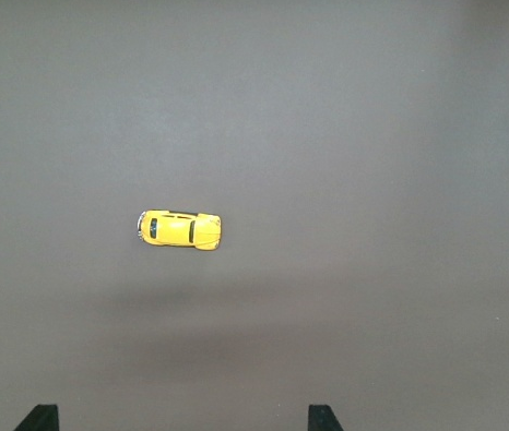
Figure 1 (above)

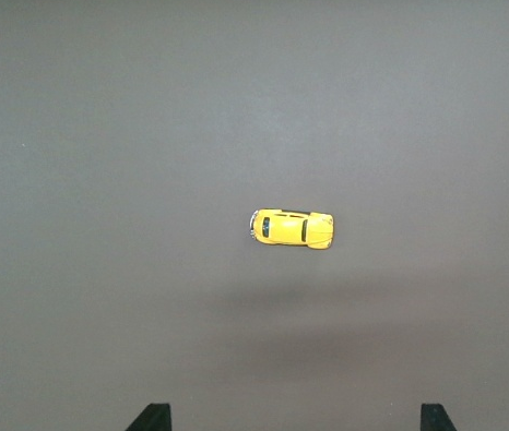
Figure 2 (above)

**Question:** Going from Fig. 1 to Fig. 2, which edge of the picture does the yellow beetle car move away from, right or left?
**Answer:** left

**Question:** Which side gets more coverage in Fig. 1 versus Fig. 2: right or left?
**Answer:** right

